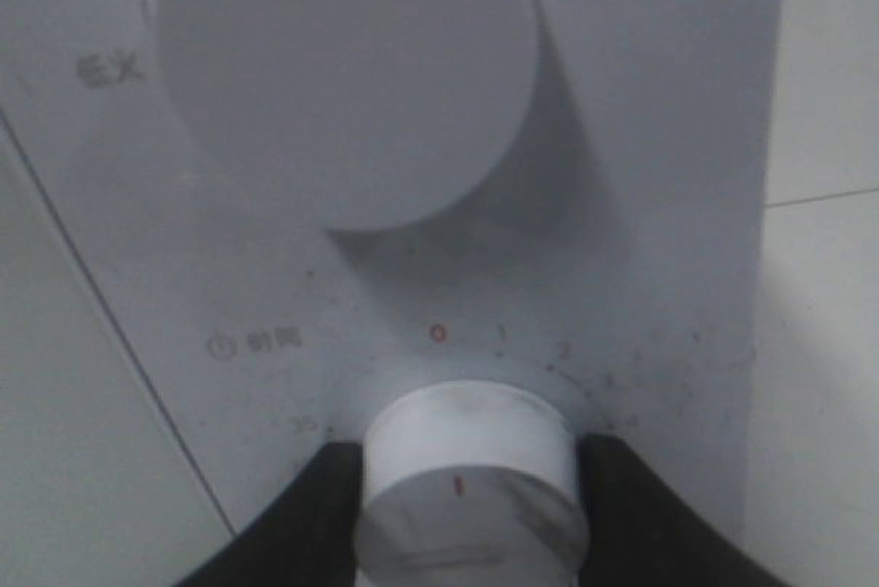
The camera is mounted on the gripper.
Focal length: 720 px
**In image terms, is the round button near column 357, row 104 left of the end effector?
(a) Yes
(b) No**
(a)

